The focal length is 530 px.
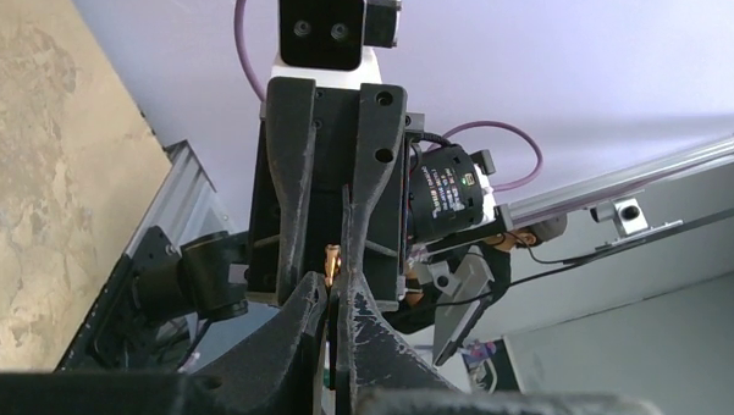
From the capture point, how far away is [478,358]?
3.131m

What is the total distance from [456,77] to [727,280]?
10.120ft

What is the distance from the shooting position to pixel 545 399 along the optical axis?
0.110ft

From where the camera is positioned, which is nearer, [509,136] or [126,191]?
[126,191]

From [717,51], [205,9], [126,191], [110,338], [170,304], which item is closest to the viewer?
[110,338]

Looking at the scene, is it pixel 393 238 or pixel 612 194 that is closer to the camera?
pixel 393 238

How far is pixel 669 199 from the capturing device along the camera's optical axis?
105.69 inches

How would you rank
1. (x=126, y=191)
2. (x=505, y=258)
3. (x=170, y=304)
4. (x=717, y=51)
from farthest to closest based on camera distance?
(x=505, y=258), (x=717, y=51), (x=126, y=191), (x=170, y=304)

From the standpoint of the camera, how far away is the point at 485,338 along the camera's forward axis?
3268 mm

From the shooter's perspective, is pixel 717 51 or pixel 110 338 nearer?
pixel 110 338

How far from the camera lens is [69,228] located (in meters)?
0.516

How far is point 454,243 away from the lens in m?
0.622

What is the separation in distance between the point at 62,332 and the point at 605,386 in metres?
2.960

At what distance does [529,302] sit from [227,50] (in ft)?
9.030

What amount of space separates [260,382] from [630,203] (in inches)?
35.01

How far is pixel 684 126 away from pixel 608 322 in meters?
2.608

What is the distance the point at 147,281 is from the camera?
22.05 inches

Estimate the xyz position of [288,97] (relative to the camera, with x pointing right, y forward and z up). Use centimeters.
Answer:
(-3.5, 23.1, 4.9)

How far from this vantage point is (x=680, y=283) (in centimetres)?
306.8

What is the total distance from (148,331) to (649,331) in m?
3.092

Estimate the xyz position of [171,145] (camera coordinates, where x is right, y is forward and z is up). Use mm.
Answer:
(-300, 802, 95)

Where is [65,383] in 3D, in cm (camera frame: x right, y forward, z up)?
(-1.9, 3.3, -1.1)

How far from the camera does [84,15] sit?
689 mm
